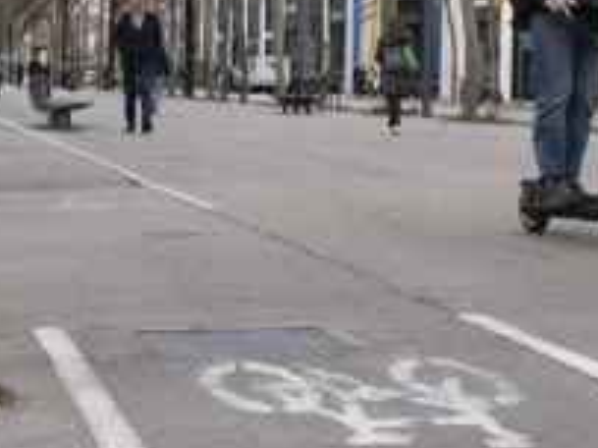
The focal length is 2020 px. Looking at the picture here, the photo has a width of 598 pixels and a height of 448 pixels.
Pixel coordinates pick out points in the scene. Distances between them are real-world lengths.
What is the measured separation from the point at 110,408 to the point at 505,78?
70284mm

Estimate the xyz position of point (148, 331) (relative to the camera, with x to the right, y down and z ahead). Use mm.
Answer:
(-597, 429, 8044)

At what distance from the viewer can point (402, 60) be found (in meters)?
34.4

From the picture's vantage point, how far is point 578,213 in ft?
36.8

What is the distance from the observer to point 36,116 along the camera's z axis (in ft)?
142

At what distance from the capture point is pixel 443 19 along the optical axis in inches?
3174

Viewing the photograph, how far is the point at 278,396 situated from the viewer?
21.6 ft

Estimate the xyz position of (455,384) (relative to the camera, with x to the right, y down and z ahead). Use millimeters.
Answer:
(511, 530, 6783)

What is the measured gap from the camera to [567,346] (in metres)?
7.60

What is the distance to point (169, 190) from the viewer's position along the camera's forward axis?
1619 cm

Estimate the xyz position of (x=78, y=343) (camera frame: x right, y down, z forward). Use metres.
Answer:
(-0.85, 0.46, 7.73)

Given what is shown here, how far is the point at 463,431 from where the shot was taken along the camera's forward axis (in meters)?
6.01

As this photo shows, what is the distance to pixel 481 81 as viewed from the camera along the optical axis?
42694 millimetres
